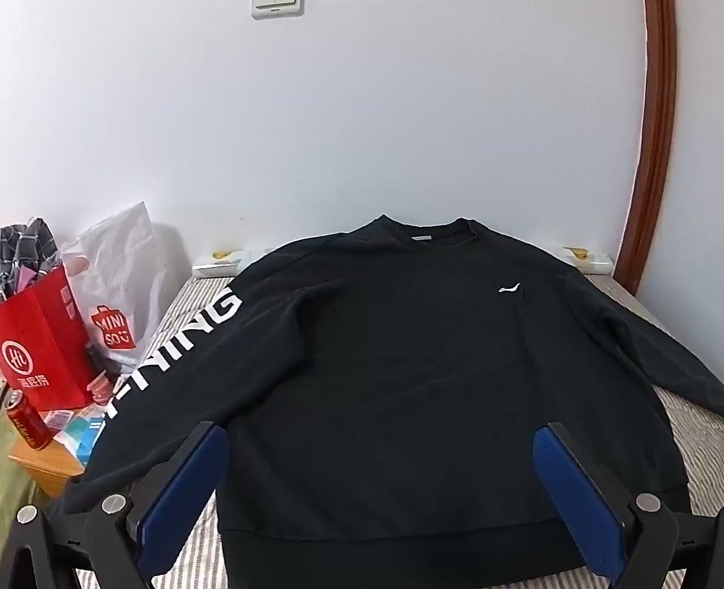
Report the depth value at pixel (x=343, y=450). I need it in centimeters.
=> The depth is 34.3 cm.
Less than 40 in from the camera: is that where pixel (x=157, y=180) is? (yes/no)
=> Yes.
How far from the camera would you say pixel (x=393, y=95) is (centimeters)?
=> It's roughly 57.1 cm from the lens.
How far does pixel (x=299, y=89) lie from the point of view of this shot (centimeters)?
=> I'd say 55.8 cm.
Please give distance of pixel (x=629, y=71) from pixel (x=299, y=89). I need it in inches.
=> About 26.8 in apart.
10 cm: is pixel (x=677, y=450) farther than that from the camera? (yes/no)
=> Yes.
